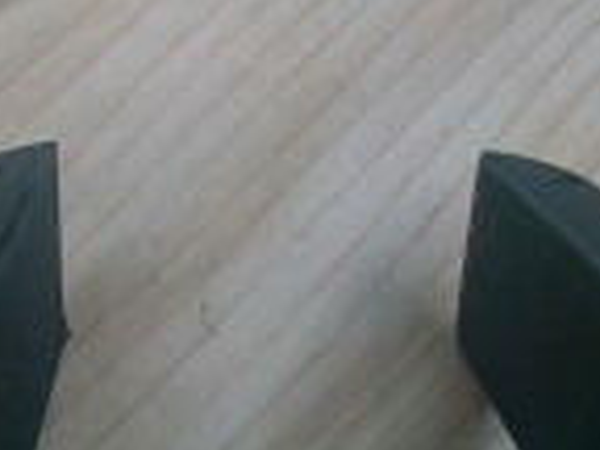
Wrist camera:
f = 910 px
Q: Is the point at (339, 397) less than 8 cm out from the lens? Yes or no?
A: No.
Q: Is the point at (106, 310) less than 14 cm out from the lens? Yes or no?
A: Yes.
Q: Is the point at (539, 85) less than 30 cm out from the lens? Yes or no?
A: Yes.
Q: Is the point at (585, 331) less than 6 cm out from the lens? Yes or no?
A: No.
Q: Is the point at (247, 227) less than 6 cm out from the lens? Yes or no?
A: No.
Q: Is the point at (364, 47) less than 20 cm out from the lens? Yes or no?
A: Yes.
